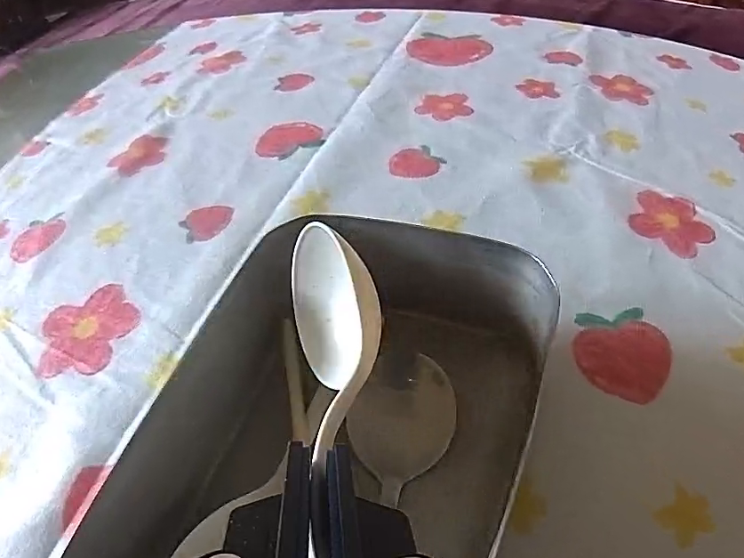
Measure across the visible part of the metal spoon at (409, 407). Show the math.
True span ≈ 5.3 cm
Endpoints: (373, 477), (434, 362)
Span in pixels = √((434 − 373)² + (477 − 362)²) = 130 px
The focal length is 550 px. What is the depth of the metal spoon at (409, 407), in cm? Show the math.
Depth = focal length × true span ÷ span in pixels = 550 × 5.3 ÷ 130 = 22.4 cm
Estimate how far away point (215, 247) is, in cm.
31.6
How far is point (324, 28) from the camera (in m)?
0.53
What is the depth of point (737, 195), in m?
0.27
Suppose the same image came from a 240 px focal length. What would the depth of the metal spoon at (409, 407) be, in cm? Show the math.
Depth = focal length × true span ÷ span in pixels = 240 × 5.3 ÷ 130 = 9.8 cm
